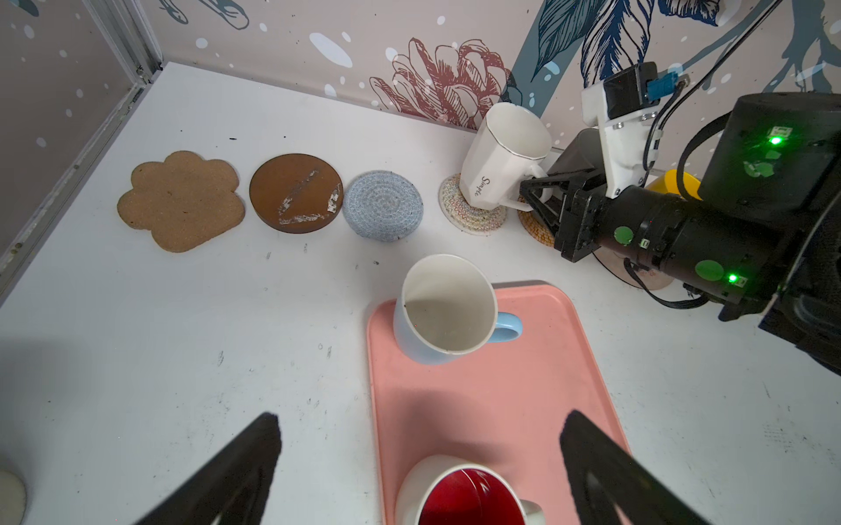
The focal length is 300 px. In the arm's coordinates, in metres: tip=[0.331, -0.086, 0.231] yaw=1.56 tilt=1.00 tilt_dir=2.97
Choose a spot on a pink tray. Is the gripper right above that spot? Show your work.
Pink tray: pixel (501, 399)
Where the gripper would land: (361, 433)
Offset right in the image ~ 0.148 m
Offset up in the image ~ 0.030 m
Image right, in the arm's axes = (cos(yaw), sin(yaw)) = (cos(1.56), sin(1.56)) = (0.011, 1.000)
Image up, in the arm's axes = (-sin(yaw), cos(yaw)) = (-1.000, 0.011)
Move = offset right * image right + offset up * image up = 0.148 * (0.011, 1.000) + 0.030 * (-1.000, 0.011) = (-0.028, 0.148) m
New position = tip + move = (0.331, -0.086) + (-0.028, 0.148) = (0.303, 0.062) m
Length of the move = sqrt((-0.028)**2 + 0.148**2) = 0.151 m
Lined up (within 0.02 m)? 0.151 >= 0.02, so no
